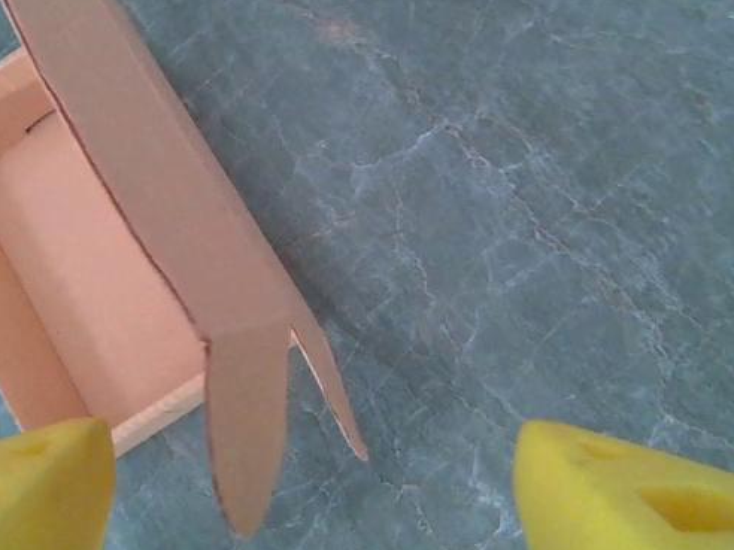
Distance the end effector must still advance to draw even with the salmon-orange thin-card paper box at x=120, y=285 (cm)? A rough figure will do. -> 14 cm
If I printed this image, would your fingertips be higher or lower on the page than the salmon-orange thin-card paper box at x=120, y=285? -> lower
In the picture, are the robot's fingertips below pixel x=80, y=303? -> yes
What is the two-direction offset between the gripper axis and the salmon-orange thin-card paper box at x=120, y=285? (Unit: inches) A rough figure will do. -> left by 3 in, then down by 2 in
